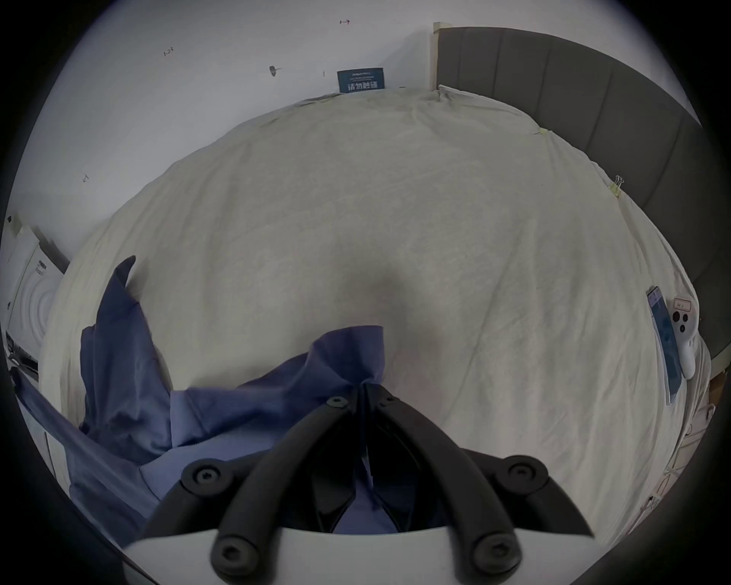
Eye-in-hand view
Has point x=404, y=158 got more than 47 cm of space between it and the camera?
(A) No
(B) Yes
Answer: (A)
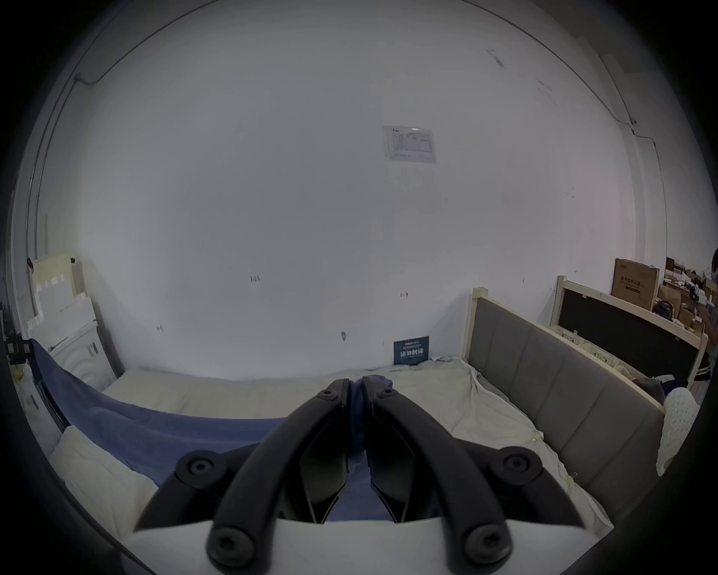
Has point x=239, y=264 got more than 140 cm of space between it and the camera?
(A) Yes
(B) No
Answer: (B)
